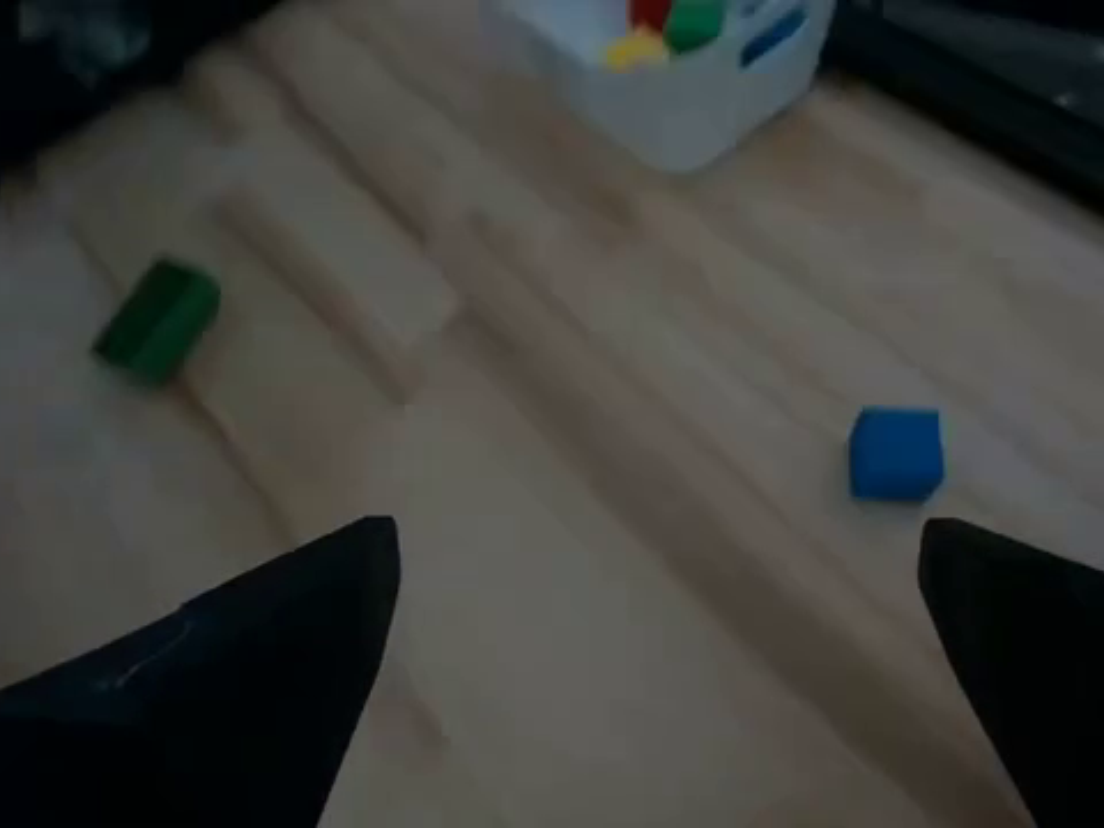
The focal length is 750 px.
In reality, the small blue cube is 3.4 centimetres wide.
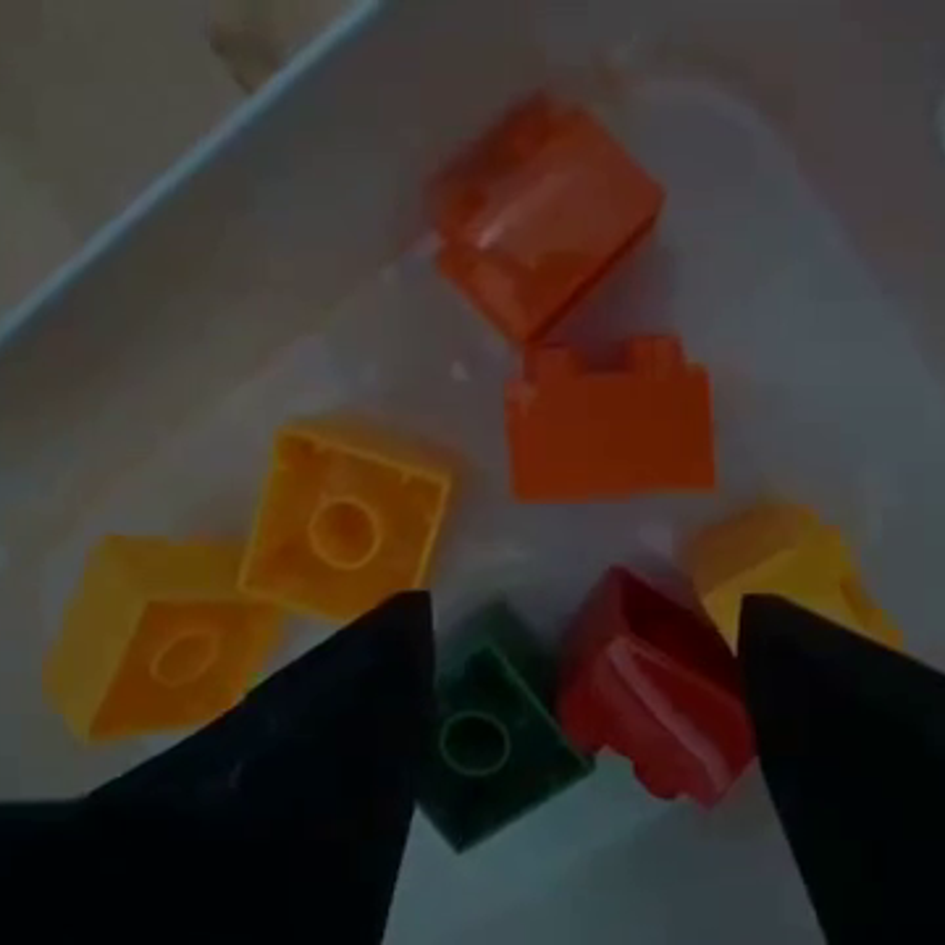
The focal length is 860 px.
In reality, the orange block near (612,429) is 2.0 centimetres wide.
